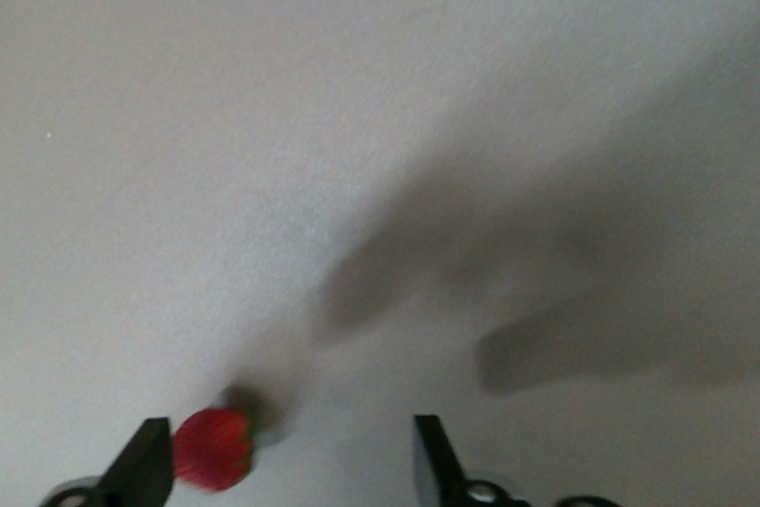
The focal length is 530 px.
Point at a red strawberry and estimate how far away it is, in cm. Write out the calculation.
Location: (213, 444)
Opposite edges: (213, 408), (213, 489)
Size in pixels = 489 - 408 = 81 px
Actual size ≈ 2.8 cm
Distance = focal length × actual size / size in pixels = 530 × 2.8 / 81 = 18.3 cm
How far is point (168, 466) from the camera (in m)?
0.148
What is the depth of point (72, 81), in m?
0.190
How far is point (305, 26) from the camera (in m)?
0.153
